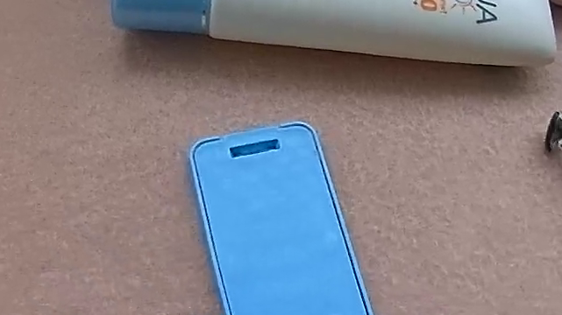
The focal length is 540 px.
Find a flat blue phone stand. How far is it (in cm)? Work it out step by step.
Pixel: (281, 260)
Endpoints: (217, 292), (353, 251)
Span in pixels = √((353 - 217)² + (292 - 251)²) = 142 px
Real span ≈ 3.6 cm
Distance from the camera = focal length · real span / span in pixels = 540 · 3.6 / 142 = 13.7 cm
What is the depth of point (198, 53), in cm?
15.8
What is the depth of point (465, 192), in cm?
15.8
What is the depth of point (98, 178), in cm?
13.9
